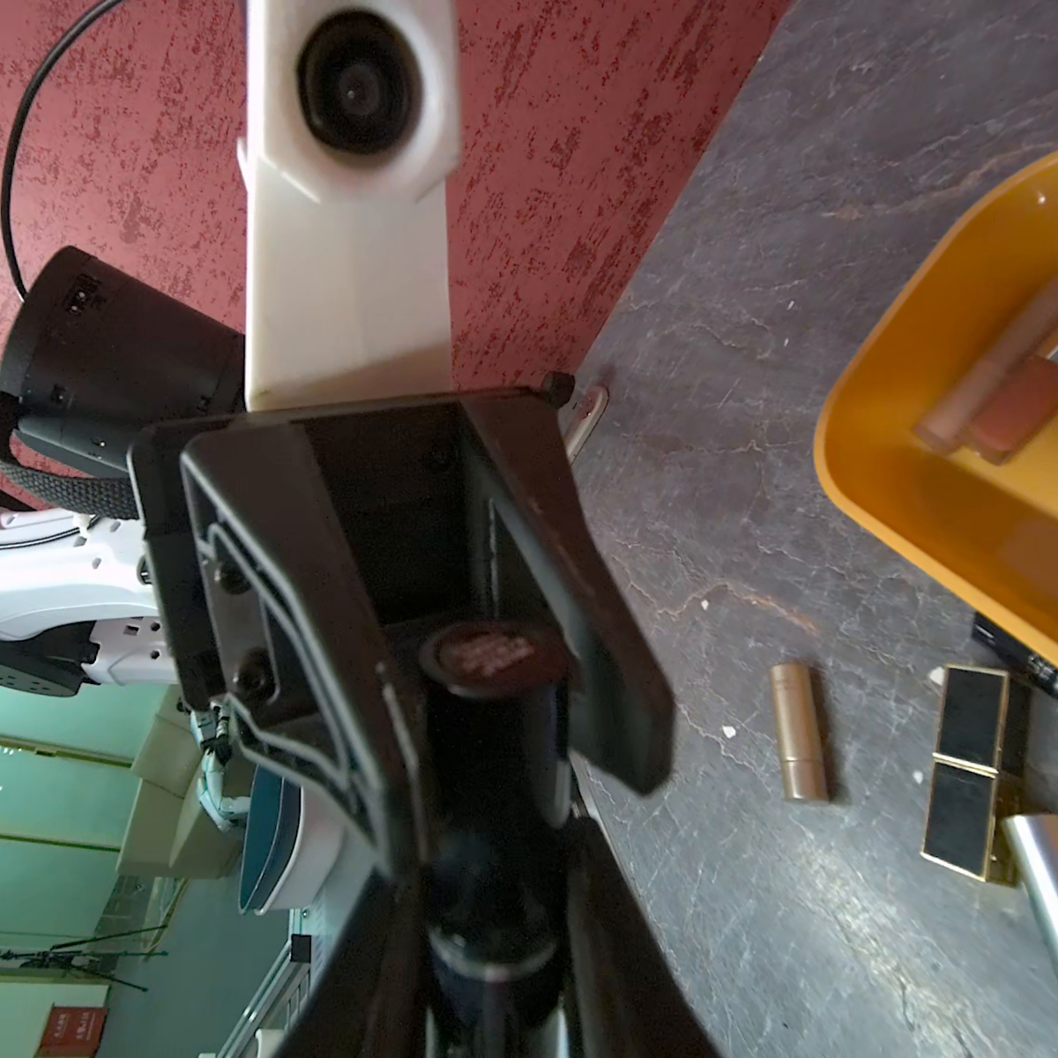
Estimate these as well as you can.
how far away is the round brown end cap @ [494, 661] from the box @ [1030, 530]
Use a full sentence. Measured point to point, the box and the round brown end cap are 11.8 inches apart.
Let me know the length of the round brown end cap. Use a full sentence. Lengthwise, the round brown end cap comes in at around 0.7 inches.
